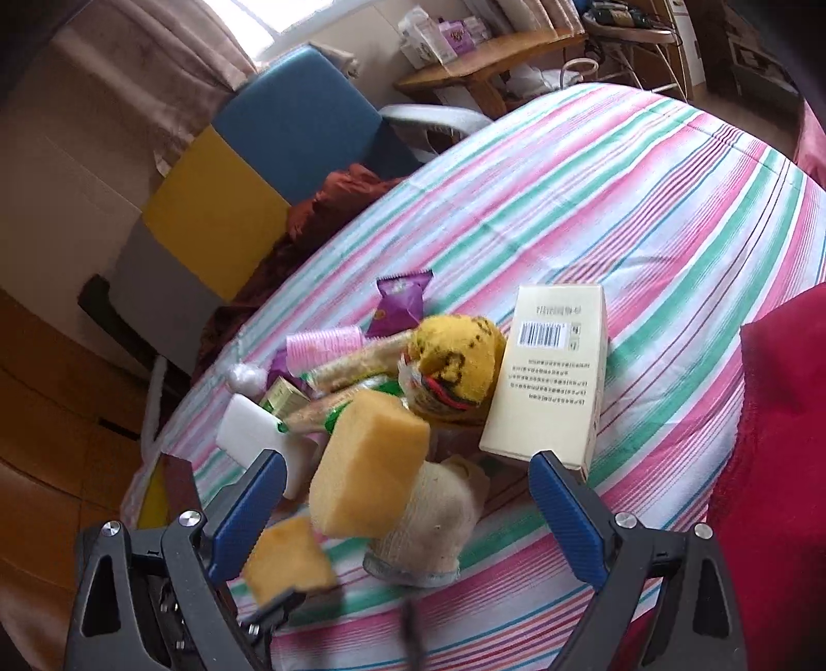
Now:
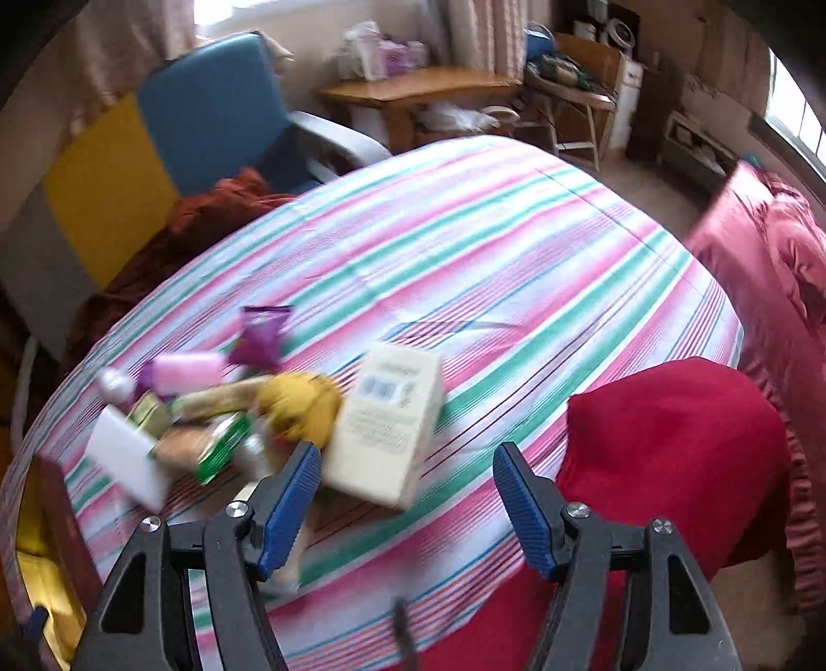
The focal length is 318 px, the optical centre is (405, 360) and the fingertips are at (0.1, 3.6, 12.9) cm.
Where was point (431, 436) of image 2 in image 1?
[603, 387]
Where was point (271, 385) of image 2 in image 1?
[420, 328]
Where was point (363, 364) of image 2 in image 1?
[517, 313]
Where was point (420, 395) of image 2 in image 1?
[591, 336]
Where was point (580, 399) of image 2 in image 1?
[751, 329]
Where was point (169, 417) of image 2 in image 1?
[306, 396]
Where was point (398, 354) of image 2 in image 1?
[556, 293]
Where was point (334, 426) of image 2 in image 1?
[497, 377]
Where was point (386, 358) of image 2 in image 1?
[544, 301]
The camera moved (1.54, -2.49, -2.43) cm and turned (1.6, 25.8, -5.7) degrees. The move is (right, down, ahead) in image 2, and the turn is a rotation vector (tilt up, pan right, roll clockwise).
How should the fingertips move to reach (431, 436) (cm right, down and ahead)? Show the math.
In image 1: (603, 387)
Lens distortion: significant, but it mostly cancels in the depth
Without the rotation = (603, 387) rotated by (-1.6, -25.8, 5.7) degrees = (436, 402)
Shift in y = 402 - 436 = -34 px
Pixels from centre = 402 - 360 = 42 px
Depth = (focal length · move down - pixels from centre · move ahead) / shift = (318 · (-2.49) - 42 · (-2.43)) / (-34) = (-791.82 - (-102.06)) / (-34) = -689.76 / (-34) = 20.3 cm
Right of the camera = (x - centre x) · depth / focal length = (431 - 405) · 20.3 / 318 = 1.7 cm
Down from the camera = (y - centre y) · depth / focal length = (436 - 360) · 20.3 / 318 = 4.9 cm
From the fingertips = (right, down, depth) - fingertips = (1.7, 4.9, 20.3) - (0.1, 3.6, 12.9) = (1.6, 1.3, 7.4) cm
Between the fingers? no
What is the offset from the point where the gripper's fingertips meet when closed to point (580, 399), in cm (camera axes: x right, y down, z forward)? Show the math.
In image 1: (751, 329)
Lens distortion: too large to triangulate
Depth by eye ≈ 20.0 cm
Right of the camera ≈ 12.4 cm
Down from the camera ≈ 2.7 cm
From the fingertips = (right, down, depth) - fingertips = (12.4, 2.7, 20.0) - (0.1, 3.6, 12.9) = (12.3, -0.9, 7.1) cm
Between the fingers? no
